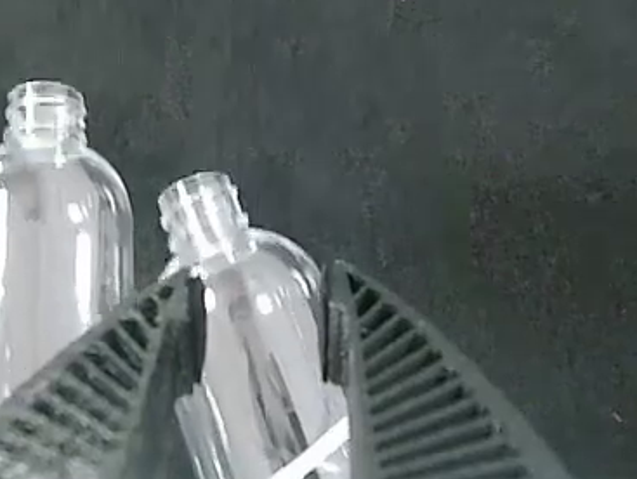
Tell me how far into the scene the point at <210, 124> sits, measured from the camera. Use cm. A rough figure will do.
20 centimeters.

Estimate the real-world distance between the point at <597, 445> and the point at <502, 210>. Use cm. A rough figure will do.
6 centimeters.

Find the distance between the point at <502, 210> and the camera. Use cm. A rough figure will do.
19 centimeters.

Where along the depth axis is the point at <56, 408>, counting from the camera in cm? A rough figure will do.
10 centimeters.

how far is the point at <56, 408> from the point at <507, 223> in real life
Use cm. A rough figure will do.
13 centimeters.

Which is nearer in depth, the point at <370, 426> or the point at <507, 223>?
The point at <370, 426>.

From this vantage point, how far off is the point at <375, 35> in cm? A rough figure will do.
21 centimeters.

Distance, the point at <210, 124> to the point at <375, 35> in cm? A rough figure will do.
5 centimeters.

